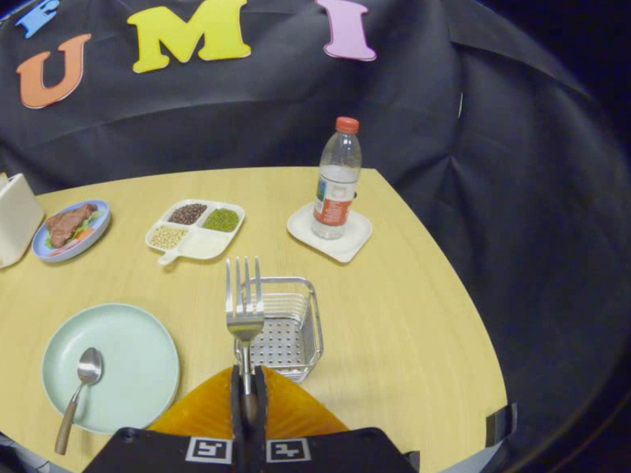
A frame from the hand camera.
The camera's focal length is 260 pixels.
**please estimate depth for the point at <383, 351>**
28.7 cm

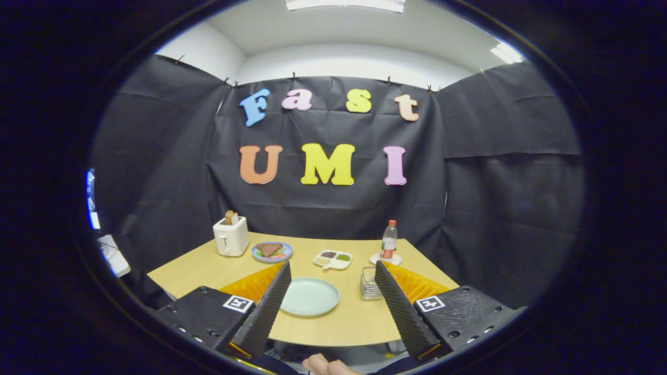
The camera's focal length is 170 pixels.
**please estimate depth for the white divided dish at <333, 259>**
68.9 cm

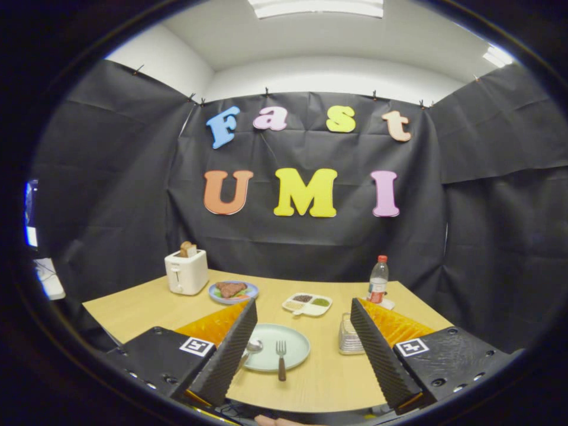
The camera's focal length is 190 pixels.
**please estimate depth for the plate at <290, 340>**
37.1 cm

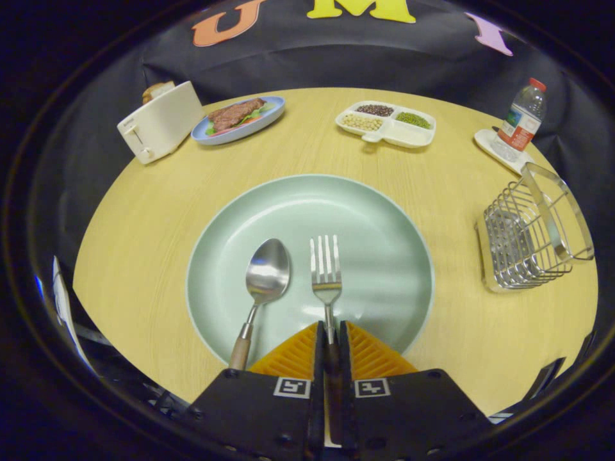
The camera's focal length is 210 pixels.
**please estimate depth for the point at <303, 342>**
10.8 cm

